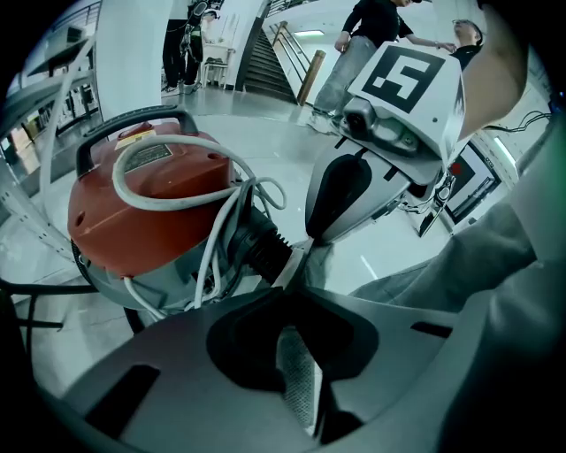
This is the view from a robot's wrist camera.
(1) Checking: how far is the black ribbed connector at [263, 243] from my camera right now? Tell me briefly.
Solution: Roughly 13.9 cm from the viewpoint.
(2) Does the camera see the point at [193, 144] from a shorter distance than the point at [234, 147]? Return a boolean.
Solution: true
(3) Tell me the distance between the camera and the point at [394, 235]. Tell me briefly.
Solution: It's 106.7 cm away.
